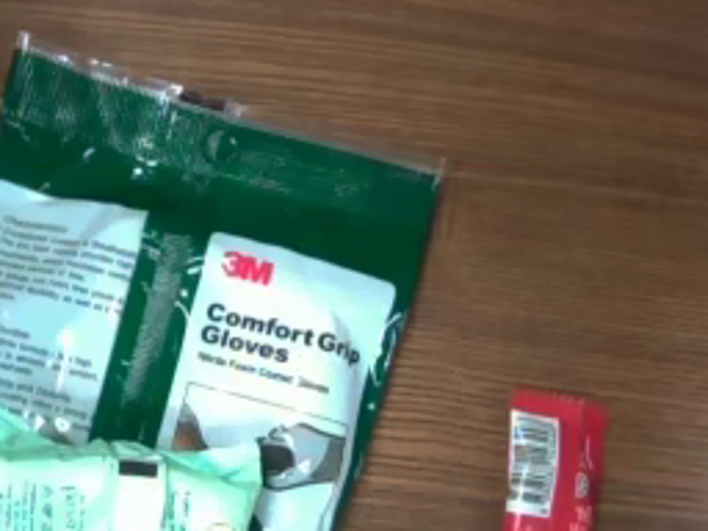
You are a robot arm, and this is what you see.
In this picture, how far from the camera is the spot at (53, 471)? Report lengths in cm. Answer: approx. 22.6 centimetres
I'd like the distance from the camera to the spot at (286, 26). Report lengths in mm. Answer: approx. 309 millimetres
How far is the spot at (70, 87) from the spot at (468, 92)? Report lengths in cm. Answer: approx. 13.2 centimetres
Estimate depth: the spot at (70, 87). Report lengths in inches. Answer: approx. 11.0 inches
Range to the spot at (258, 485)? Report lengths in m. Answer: approx. 0.252 metres
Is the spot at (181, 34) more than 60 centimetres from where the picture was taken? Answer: no
